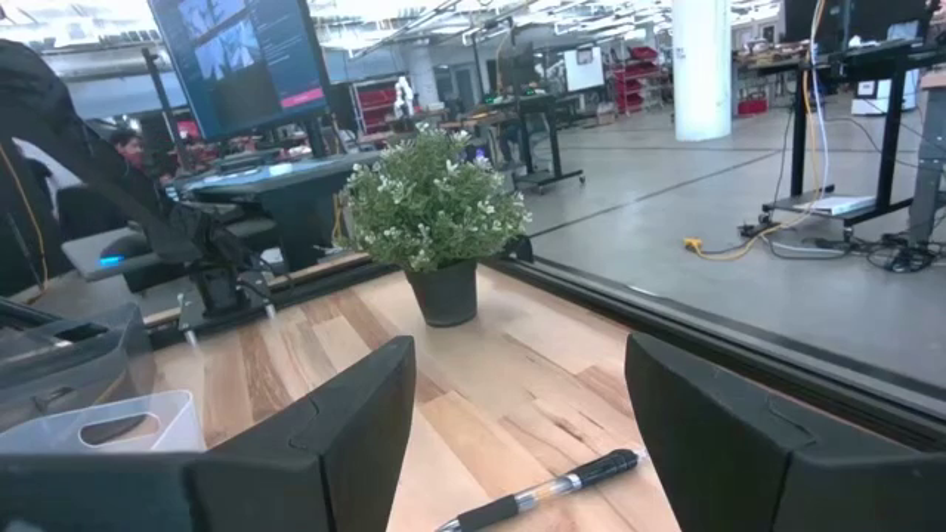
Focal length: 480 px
Question: The black pen near (x=547, y=492): lateral and vertical shift needed to align the TCP?
Answer: right: 0.036 m; down: 0.183 m

Question: After going 0.06 m forward, am I still short of the black pen near (x=547, y=492)?
Answer: yes

